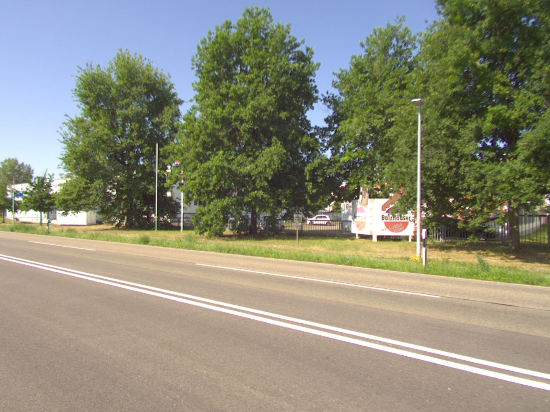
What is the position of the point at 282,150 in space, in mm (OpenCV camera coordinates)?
(345, -2881, 20831)

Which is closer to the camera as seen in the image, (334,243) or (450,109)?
(450,109)

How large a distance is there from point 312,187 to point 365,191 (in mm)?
3040

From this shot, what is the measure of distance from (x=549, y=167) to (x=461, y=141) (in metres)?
2.85

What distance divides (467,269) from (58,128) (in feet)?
101

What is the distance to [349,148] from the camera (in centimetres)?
2516

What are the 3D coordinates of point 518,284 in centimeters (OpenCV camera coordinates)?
(527, 166, 899)

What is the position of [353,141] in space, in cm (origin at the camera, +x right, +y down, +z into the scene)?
(482, -389, 2441)

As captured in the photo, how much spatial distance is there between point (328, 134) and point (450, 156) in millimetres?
13137

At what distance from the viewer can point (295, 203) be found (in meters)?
25.3

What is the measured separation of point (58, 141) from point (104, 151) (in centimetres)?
494

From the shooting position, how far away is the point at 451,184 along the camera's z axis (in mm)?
16257

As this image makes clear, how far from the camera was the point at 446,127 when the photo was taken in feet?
51.5

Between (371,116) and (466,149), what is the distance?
8.23 meters

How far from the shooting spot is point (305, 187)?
23.6 meters

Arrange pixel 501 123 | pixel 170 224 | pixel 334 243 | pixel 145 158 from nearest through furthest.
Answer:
1. pixel 501 123
2. pixel 334 243
3. pixel 170 224
4. pixel 145 158

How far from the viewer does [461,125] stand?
16201 mm

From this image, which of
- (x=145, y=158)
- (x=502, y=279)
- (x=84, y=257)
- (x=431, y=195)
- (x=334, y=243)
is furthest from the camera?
(x=145, y=158)

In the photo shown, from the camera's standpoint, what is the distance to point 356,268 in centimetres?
1105

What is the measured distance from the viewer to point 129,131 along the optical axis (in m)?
35.1

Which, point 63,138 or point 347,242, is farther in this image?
point 63,138

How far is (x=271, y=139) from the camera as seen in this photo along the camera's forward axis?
24.6m

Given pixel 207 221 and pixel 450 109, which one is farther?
pixel 207 221
